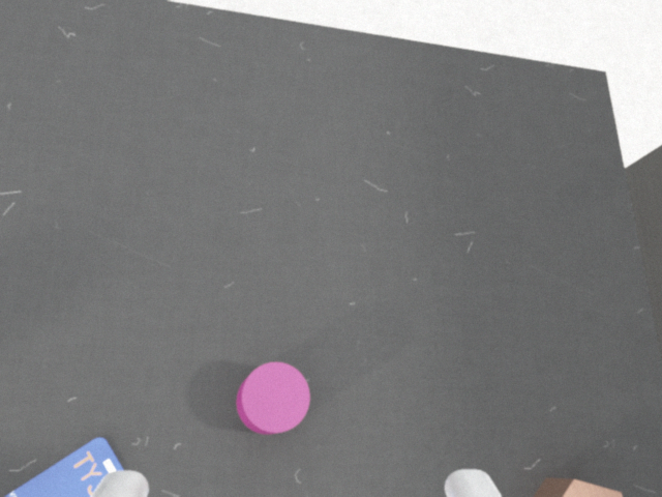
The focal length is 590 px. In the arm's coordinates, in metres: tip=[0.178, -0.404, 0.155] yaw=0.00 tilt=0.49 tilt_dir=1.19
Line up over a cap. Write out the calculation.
Cap: at (273, 399)
Where the gripper would land: (254, 474)
Offset right in the picture ≈ 0.003 m
Offset up in the picture ≈ 0.028 m
Picture right, in the arm's axes = (cos(yaw), sin(yaw)) = (cos(0.00), sin(0.00)) = (1.000, 0.000)
Picture up, in the arm's axes = (-sin(yaw), cos(yaw)) = (0.000, 1.000)
Move = offset right × picture right + offset up × picture up = 0.003 × (1.000, 0.000) + 0.028 × (0.000, 1.000) = (0.003, 0.028) m
New position = tip + move = (0.178, -0.404) + (0.003, 0.028) = (0.181, -0.376) m
Distance to move = √(0.003² + 0.028²) = 0.028 m
Already lined up (within 0.02 m)? 0.028 ≥ 0.02, so no
